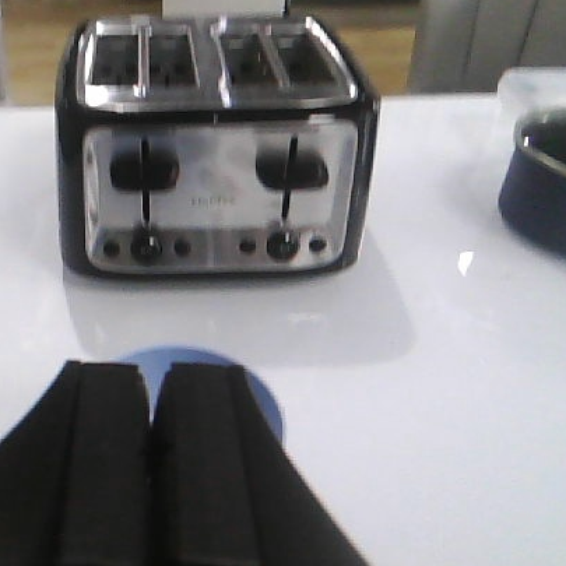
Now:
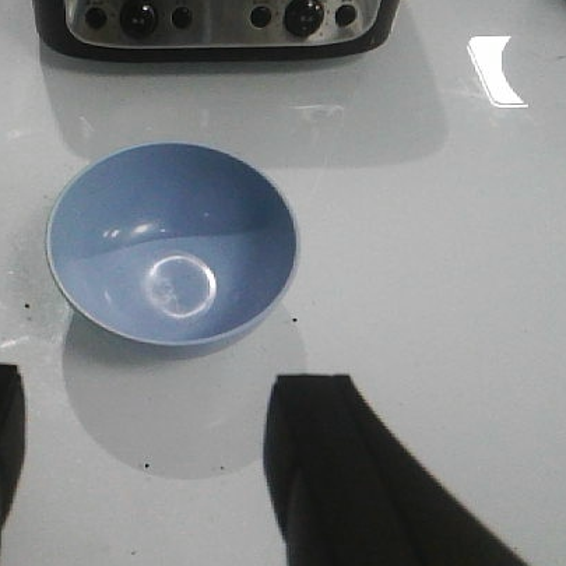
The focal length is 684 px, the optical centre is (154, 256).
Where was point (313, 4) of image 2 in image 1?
[290, 238]
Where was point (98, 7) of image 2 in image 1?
[113, 241]
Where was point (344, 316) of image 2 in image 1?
[336, 505]
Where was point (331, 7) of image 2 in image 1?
[305, 240]
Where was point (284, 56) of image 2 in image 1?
[269, 277]
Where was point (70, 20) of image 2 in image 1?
[90, 251]
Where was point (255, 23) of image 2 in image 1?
[243, 252]
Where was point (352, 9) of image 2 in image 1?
[322, 240]
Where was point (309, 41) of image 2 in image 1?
[289, 265]
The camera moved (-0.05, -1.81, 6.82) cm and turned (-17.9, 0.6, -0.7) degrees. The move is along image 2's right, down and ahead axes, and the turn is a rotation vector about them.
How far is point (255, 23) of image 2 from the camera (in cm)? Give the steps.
Same point in image 1: (243, 252)
Lens distortion: small
Corrected for the turn = (243, 252) rotated by (17.9, -0.6, 0.7) degrees = (242, 32)
Parallax in x = 242 - 255 = -13 px
Pixels from centre = 242 - 154 = 88 px
Depth = (focal length * move right - pixels from centre * move ahead) / parallax = (684 * (-0.05) - 88 * 6.82) / (-13) = (-34.2 - 600.16) / (-13) = -634.36 / (-13) = 48.8 cm
